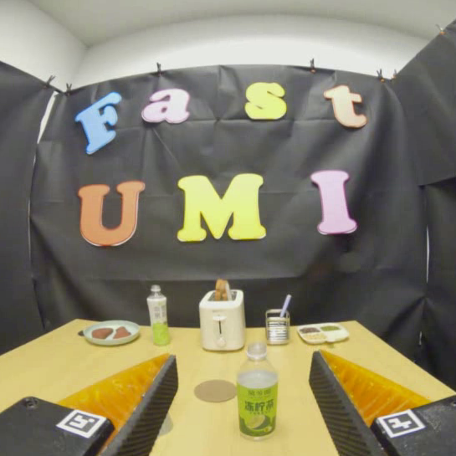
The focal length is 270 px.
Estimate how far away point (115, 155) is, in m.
1.07
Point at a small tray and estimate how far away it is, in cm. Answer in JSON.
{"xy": [323, 333], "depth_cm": 80.0}
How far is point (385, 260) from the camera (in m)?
1.02
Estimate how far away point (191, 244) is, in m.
1.05
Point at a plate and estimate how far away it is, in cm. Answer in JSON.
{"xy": [111, 332], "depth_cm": 81.3}
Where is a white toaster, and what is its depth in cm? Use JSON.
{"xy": [222, 320], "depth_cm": 72.3}
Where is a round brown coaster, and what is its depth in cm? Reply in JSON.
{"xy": [215, 391], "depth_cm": 50.8}
